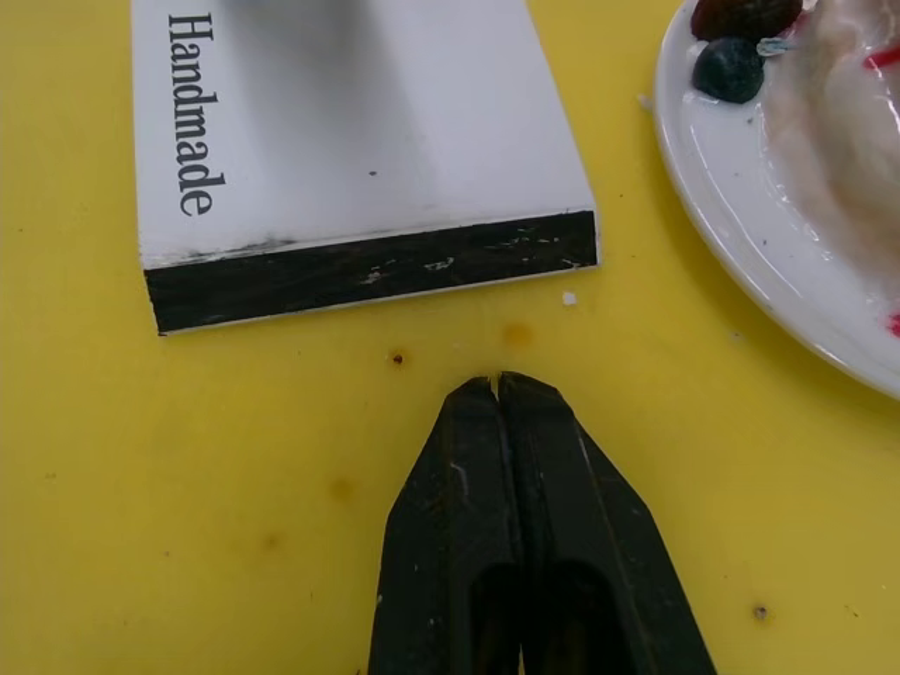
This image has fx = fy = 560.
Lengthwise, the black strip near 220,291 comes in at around 0.083 meters.
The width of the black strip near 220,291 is 0.011 meters.
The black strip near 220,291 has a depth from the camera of 0.098 meters.
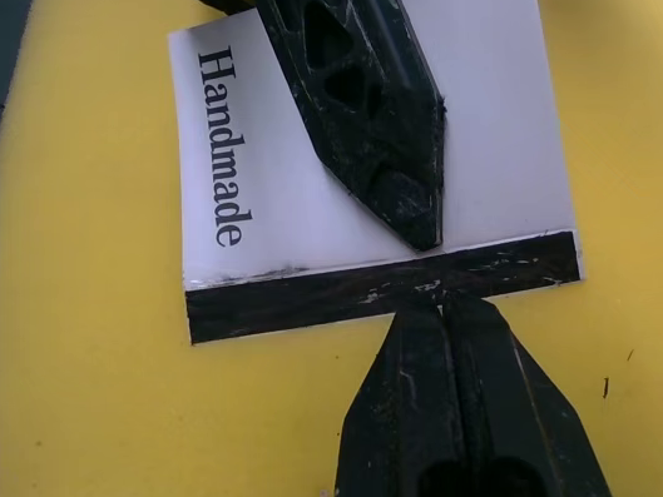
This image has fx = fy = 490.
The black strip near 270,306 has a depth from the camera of 0.104 meters.
